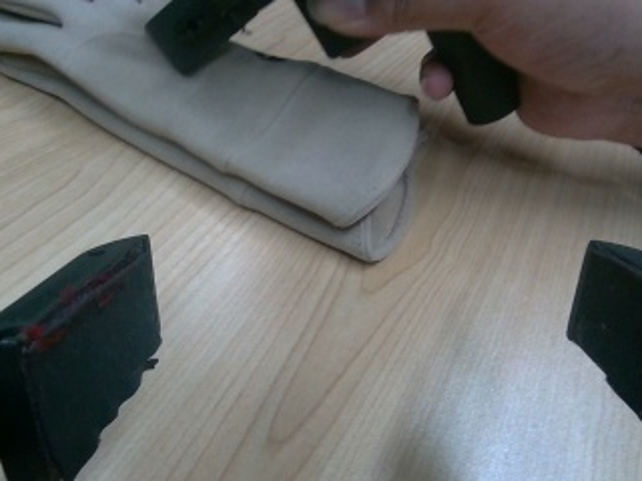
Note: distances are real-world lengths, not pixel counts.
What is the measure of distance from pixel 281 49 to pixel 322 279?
17.2 cm

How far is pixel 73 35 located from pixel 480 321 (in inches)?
8.31

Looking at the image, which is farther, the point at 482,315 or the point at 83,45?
the point at 83,45

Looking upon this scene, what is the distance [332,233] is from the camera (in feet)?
0.534

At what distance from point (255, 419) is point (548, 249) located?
130 millimetres

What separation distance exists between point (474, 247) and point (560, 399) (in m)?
0.062

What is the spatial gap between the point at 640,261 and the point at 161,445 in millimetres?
119

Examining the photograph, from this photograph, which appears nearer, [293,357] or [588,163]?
[293,357]

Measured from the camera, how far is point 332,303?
15.0cm

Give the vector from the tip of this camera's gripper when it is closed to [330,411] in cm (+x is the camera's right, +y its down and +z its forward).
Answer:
(-0.8, 4.2, 1.2)

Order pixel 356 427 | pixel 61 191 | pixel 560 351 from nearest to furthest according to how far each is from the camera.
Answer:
pixel 356 427, pixel 560 351, pixel 61 191

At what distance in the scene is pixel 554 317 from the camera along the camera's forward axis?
0.152 metres

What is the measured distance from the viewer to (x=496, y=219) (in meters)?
0.183

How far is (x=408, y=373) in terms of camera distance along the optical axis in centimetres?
13.5

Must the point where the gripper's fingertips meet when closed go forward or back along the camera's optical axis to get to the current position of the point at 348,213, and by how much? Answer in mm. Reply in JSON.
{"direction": "forward", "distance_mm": 42}

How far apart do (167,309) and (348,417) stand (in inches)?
2.65

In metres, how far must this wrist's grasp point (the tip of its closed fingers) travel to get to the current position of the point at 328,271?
0.046

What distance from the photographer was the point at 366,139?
17.3 cm

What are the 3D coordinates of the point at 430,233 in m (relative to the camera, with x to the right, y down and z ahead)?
(0.044, -0.003, 0.174)

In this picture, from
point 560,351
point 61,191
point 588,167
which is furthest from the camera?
point 588,167

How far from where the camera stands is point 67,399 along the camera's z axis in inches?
2.43

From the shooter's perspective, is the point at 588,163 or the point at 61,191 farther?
the point at 588,163

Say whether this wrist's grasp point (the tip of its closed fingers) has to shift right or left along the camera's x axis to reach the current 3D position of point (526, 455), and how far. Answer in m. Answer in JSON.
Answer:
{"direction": "right", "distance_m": 0.048}

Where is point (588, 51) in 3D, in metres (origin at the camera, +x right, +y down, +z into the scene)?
(0.087, -0.062, 0.140)

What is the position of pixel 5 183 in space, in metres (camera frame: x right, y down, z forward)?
(-0.128, -0.023, 0.176)

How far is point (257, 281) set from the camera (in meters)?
0.154

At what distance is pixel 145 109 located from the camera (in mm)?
183
